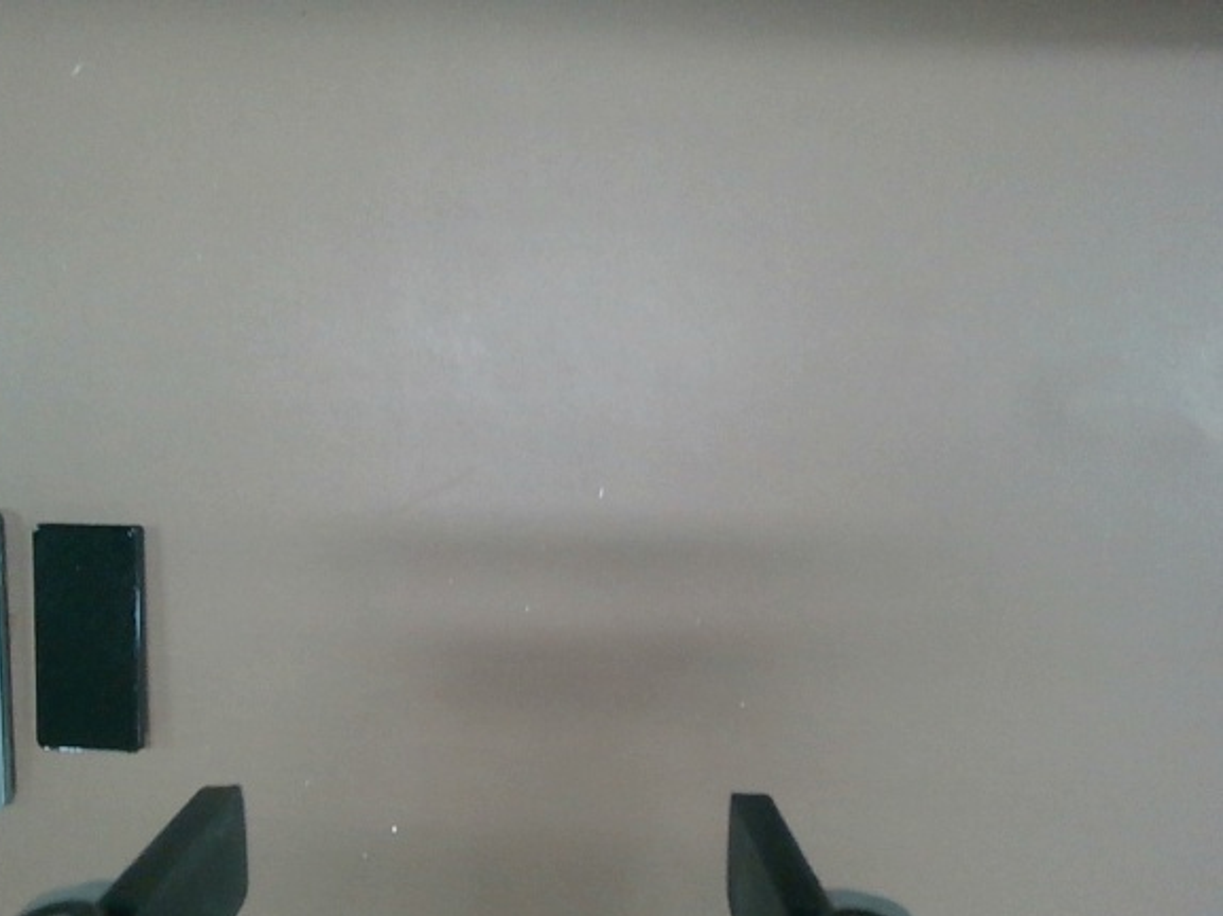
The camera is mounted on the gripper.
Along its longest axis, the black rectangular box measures 15.5 centimetres.
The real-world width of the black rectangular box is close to 7.4 centimetres.
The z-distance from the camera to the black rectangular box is 55.1 centimetres.
